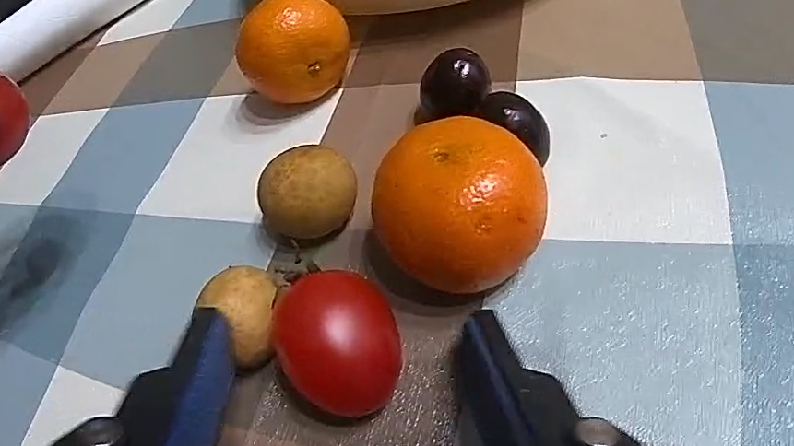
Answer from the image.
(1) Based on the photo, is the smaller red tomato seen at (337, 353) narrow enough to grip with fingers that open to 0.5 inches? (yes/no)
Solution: no
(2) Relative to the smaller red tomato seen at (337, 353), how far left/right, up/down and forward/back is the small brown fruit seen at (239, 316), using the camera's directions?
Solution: left: 0.9 inches / up: 0.2 inches / forward: 0.6 inches
